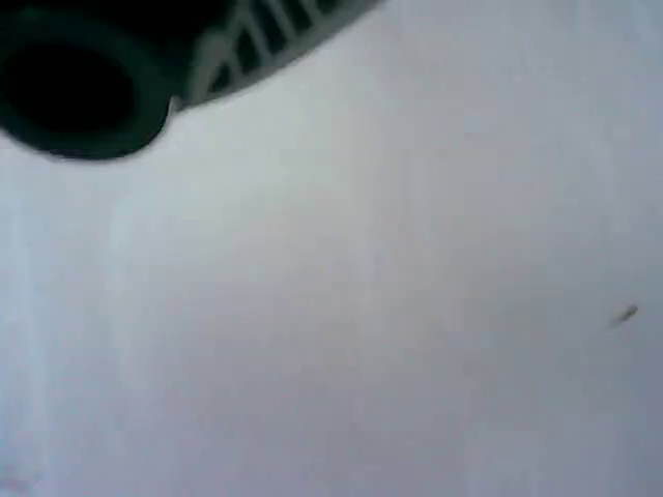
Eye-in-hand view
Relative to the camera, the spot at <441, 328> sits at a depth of 22.4 centimeters.
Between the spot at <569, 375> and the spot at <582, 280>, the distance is 4.5 centimeters.
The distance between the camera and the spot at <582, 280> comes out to 21.3 centimeters.
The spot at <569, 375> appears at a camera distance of 21.9 centimeters.
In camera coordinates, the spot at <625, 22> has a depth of 19.7 centimeters.
